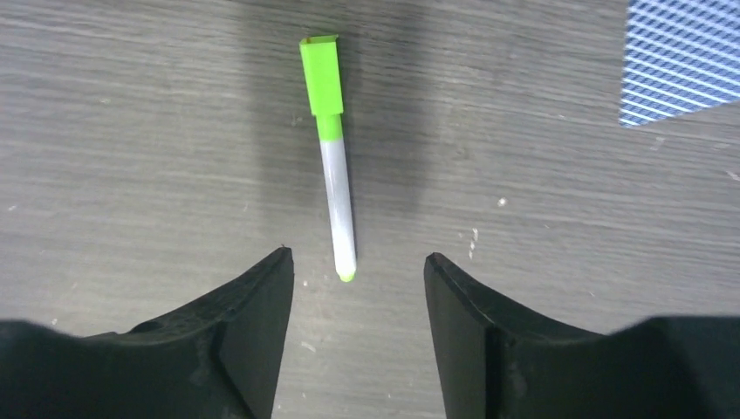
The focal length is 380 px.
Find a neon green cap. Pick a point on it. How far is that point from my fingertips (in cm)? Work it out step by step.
Where the fingertips would meet: pixel (357, 260), depth ≈ 14.9 cm
Neon green cap: pixel (319, 57), depth ≈ 12.0 cm
Ahead = object depth - fingertip depth = 12.0 - 14.9 = -2.9 cm
Right of the fingertips ≈ -1.2 cm
Down from the fingertips ≈ -6.8 cm
Straight-line distance = sqrt(ahead^2 + right^2 + down^2) = sqrt((-2.9)^2 + (-1.2)^2 + (-6.8)^2) = 7.5 cm
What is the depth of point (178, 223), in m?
0.173
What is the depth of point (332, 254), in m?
0.182
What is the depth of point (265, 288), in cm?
10.8
